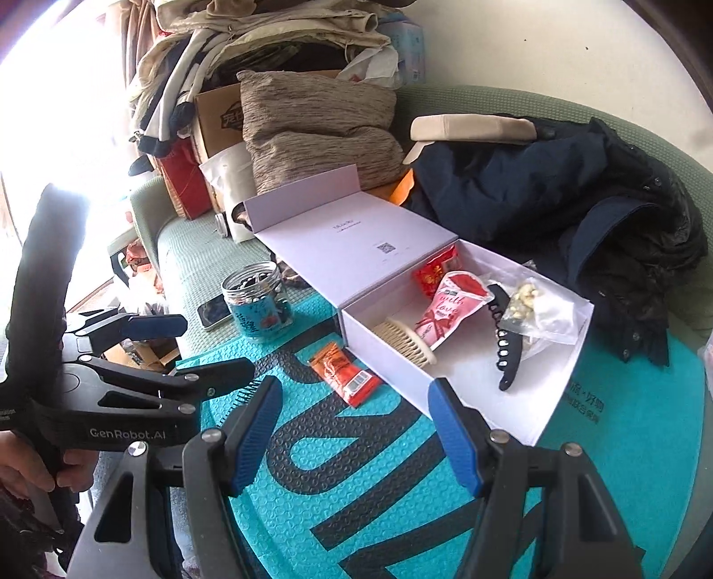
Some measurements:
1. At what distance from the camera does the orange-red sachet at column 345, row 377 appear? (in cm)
approximately 27.8 centimetres
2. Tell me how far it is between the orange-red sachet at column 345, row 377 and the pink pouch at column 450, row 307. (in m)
approximately 0.140 metres
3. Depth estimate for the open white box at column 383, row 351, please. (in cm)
approximately 25.2 centimetres
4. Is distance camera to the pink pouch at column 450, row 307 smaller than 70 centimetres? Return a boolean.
true
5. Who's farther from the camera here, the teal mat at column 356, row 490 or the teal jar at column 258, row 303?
the teal jar
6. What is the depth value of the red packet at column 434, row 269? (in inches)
approximately 13.4 inches
